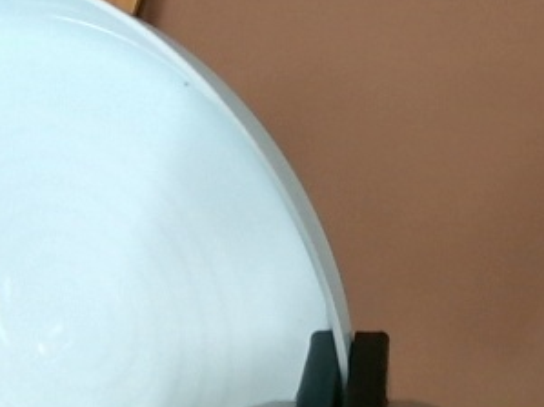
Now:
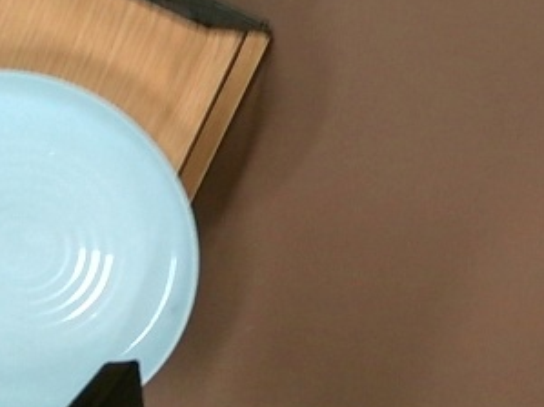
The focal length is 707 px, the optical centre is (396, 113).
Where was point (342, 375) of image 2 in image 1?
hidden
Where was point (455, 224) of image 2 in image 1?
[338, 134]
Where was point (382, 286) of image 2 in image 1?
hidden
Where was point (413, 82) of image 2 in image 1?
[289, 5]
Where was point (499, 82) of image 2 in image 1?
[369, 2]
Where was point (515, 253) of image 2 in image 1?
[395, 160]
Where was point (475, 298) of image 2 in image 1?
[361, 201]
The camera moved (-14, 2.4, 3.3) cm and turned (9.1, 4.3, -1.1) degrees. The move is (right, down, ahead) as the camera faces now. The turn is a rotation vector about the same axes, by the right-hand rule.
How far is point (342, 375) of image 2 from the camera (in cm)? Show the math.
Same point in image 1: hidden, so can't triangulate
Depth ≈ 55.2 cm
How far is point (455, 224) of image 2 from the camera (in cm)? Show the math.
Same point in image 1: (338, 134)
Lens distortion: small
Corrected for the turn = (338, 134) rotated by (-9.1, -4.3, 1.1) degrees = (281, 247)
Parallax in x = 281 - 455 = -174 px
Pixels from centre = 281 - 396 = -115 px
Depth = (focal length × move right - pixels from centre × move ahead) / parallax = (707 × (-14) - (-115) × 3.3) / (-174) = (-9898 - (-379.5)) / (-174) = -9518.5 / (-174) = 54.7 cm
